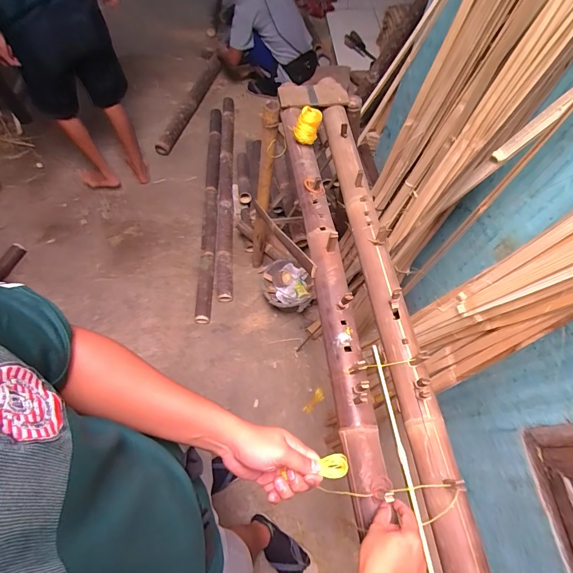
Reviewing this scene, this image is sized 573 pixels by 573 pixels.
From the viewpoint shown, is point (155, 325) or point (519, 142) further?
point (155, 325)

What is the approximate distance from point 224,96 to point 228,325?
65.16 inches

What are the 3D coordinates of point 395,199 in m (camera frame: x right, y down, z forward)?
(0.358, -0.286, 1.120)

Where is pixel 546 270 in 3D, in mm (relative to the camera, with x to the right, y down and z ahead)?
(409, -25, 536)

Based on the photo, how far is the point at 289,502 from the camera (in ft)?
4.14

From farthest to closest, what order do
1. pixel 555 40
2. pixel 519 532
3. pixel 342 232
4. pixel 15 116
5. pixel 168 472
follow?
pixel 15 116, pixel 342 232, pixel 519 532, pixel 555 40, pixel 168 472

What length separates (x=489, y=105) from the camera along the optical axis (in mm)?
670

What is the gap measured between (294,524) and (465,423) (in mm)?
716

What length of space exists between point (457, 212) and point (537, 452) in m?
0.68

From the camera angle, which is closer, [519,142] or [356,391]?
[356,391]

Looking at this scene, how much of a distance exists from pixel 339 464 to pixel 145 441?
0.819 feet

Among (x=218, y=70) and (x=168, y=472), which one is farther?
(x=218, y=70)

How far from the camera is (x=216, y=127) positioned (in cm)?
212.6

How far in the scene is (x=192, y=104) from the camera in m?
2.10

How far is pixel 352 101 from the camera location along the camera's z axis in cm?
100.4

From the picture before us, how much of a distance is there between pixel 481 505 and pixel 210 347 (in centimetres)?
113.0

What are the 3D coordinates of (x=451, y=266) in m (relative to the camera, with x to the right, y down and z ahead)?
(0.559, -0.067, 1.153)

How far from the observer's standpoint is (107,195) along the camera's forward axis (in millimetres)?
1779

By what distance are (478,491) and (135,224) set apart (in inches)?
71.76

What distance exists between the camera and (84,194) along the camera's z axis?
174.2cm

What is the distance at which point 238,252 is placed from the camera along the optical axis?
5.901ft

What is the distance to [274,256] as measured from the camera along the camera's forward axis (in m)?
1.70

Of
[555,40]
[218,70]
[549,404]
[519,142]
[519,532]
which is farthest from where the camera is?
[218,70]
